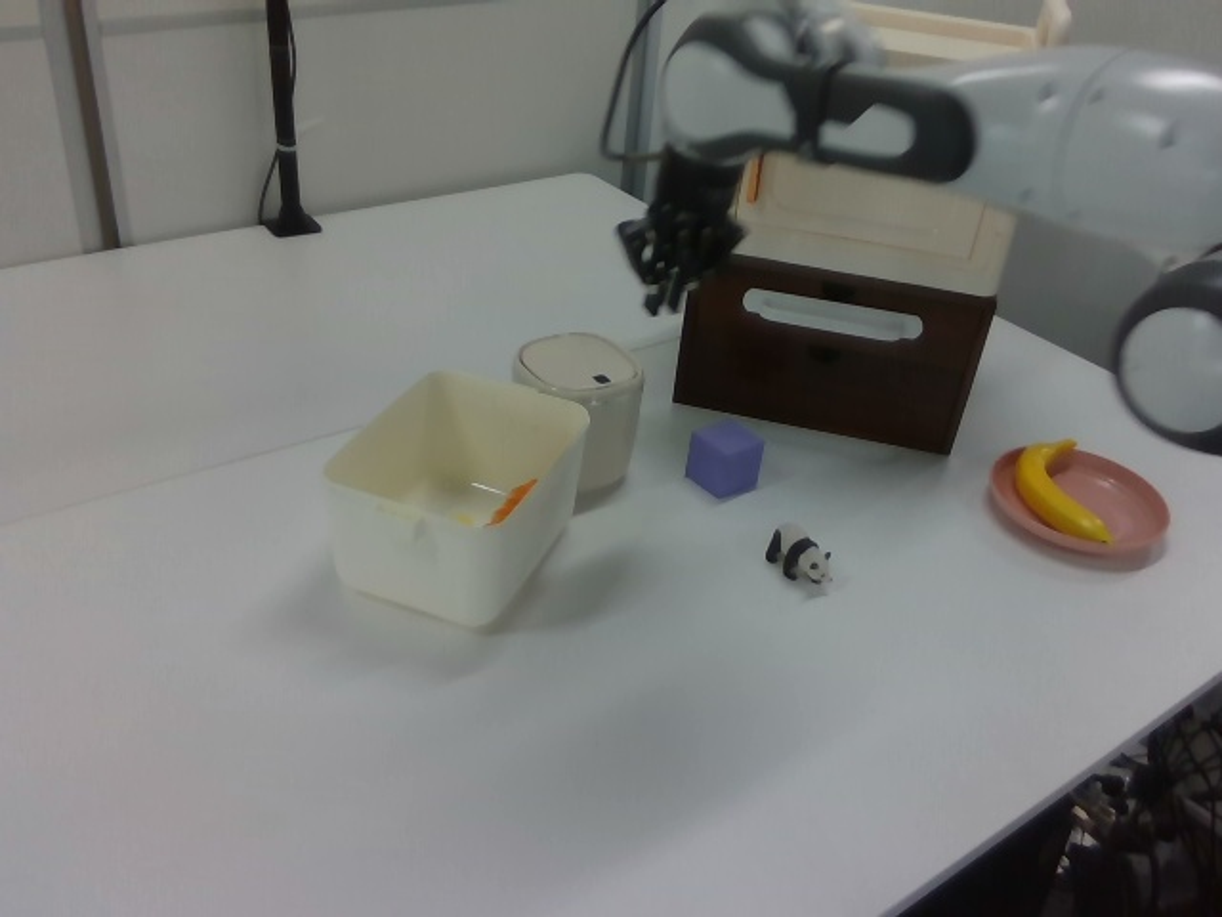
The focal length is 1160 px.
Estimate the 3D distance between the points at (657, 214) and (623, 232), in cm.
3.5
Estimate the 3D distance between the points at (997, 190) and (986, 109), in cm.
5.1
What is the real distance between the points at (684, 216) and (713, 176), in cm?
6.1
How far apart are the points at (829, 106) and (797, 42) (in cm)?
10.1
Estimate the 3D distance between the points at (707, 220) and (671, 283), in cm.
8.2
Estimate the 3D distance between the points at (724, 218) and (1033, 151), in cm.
40.6
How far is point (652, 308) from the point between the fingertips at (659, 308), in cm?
1.7
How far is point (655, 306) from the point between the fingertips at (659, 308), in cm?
2.0
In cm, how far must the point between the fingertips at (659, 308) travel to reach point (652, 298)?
2.5
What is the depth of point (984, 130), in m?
0.708
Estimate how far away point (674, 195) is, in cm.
101.8
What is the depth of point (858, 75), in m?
0.748
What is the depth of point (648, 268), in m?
1.073
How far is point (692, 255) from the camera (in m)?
1.083
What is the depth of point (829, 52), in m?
0.846
